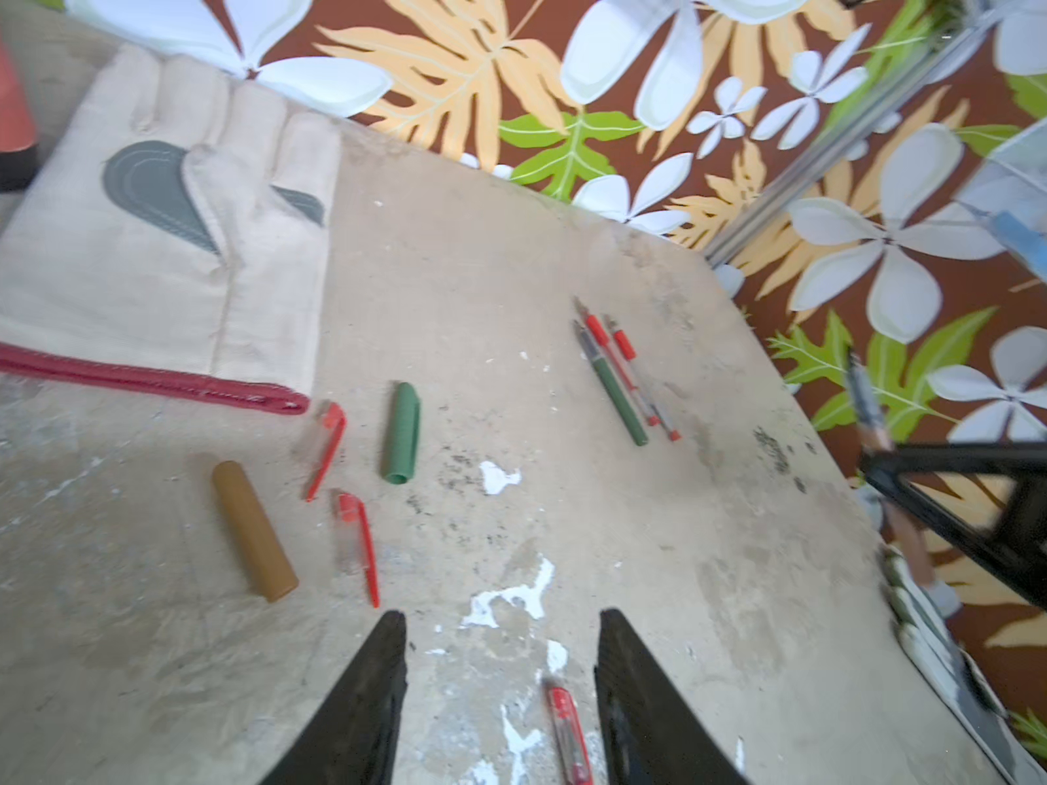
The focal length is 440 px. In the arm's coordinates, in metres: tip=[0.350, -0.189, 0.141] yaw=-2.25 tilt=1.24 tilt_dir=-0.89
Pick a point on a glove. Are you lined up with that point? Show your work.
Glove: at (149, 258)
Spot straight below the gripper: (341, 710)
Gap right in the image ≈ -0.141 m
Gap up in the image ≈ 0.166 m
Image right, in the arm's axes = (cos(yaw), sin(yaw)) = (cos(-2.25), sin(-2.25)) = (-0.628, -0.778)
Image up, in the arm's axes = (-sin(yaw), cos(yaw)) = (0.778, -0.628)
Move = gap right × image right + gap up × image up = -0.141 × (-0.628, -0.778) + 0.166 × (0.778, -0.628) = (0.218, 0.005) m
Target = tip + move = (0.350, -0.189) + (0.218, 0.005) = (0.568, -0.184) m
Distance to move = √(0.218² + 0.005²) = 0.218 m
Lined up (within 0.02 m)? 0.218 ≥ 0.02, so no
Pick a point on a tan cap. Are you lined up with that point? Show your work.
Tan cap: at (253, 529)
Spot straight below the gripper: (341, 710)
Gap right in the image ≈ -0.054 m
Gap up in the image ≈ 0.054 m
Image right, in the arm's axes = (cos(yaw), sin(yaw)) = (cos(-2.25), sin(-2.25)) = (-0.628, -0.778)
Image up, in the arm's axes = (-sin(yaw), cos(yaw)) = (0.778, -0.628)
Move = gap right × image right + gap up × image up = -0.054 × (-0.628, -0.778) + 0.054 × (0.778, -0.628) = (0.076, 0.008) m
Target = tip + move = (0.350, -0.189) + (0.076, 0.008) = (0.426, -0.181) m
Distance to move = √(0.076² + 0.008²) = 0.076 m
Lined up (within 0.02 m)? 0.076 ≥ 0.02, so no
